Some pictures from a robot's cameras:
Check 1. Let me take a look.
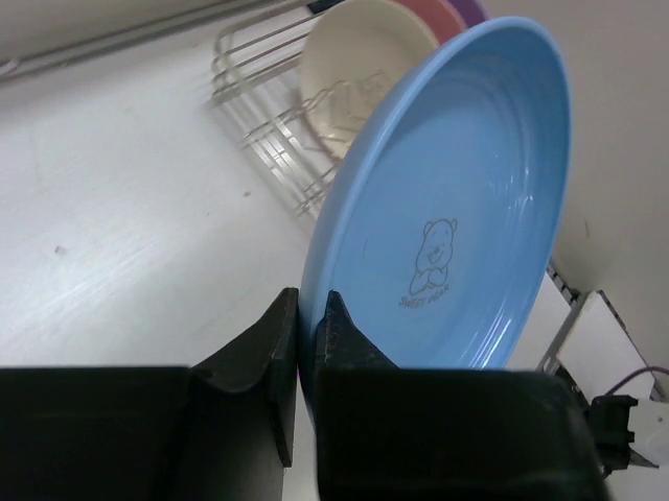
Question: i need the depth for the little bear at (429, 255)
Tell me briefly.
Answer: Looks like 195 mm.

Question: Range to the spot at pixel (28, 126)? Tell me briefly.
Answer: 404 mm.

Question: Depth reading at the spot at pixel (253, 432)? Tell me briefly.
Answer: I'd say 67 mm.

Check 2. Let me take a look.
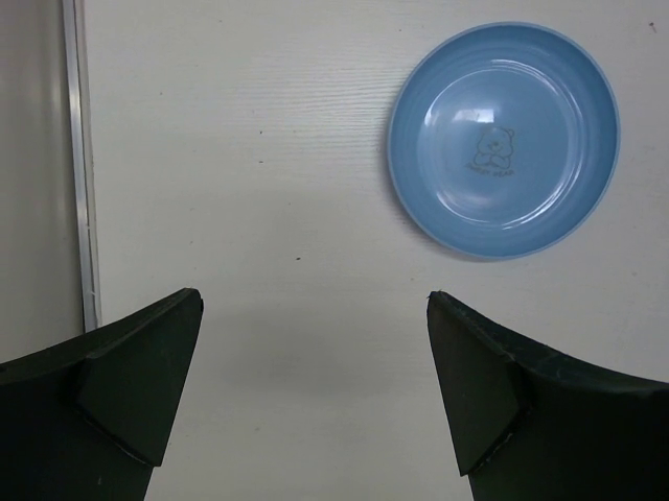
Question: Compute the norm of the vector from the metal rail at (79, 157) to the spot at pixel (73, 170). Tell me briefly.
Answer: 15 mm

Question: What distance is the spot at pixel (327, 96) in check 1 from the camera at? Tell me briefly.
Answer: Roughly 524 mm.

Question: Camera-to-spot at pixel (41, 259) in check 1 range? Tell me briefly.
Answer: Somewhere near 381 mm.

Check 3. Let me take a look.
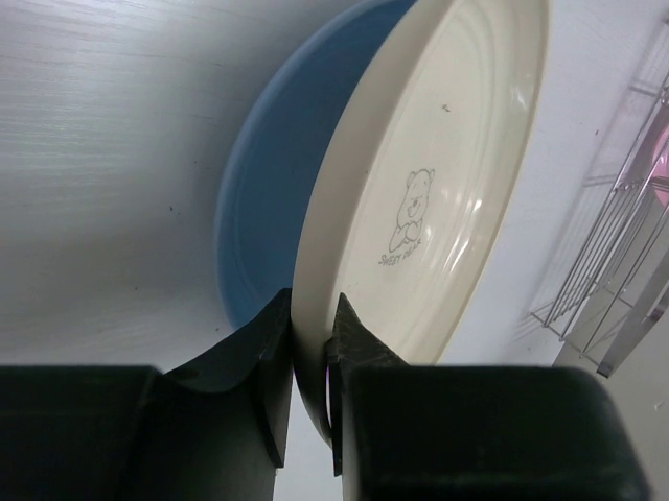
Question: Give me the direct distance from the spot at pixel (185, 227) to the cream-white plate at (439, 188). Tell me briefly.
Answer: Around 124 mm, point to point.

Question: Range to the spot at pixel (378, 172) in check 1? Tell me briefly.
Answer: Around 147 mm.

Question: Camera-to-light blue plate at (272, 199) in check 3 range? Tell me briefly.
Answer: About 188 mm from the camera.

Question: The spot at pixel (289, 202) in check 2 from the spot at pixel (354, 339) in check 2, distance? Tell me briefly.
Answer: approx 146 mm

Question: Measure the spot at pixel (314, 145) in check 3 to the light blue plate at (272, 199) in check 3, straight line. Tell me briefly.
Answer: About 32 mm, straight-line.

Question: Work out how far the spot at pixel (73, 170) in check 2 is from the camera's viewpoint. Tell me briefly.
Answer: Somewhere near 390 mm.

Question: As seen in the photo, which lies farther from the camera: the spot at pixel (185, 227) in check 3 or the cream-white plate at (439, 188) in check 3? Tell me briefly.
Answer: The cream-white plate at (439, 188) in check 3 is farther.

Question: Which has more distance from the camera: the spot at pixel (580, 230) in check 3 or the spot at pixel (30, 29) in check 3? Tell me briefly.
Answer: the spot at pixel (580, 230) in check 3

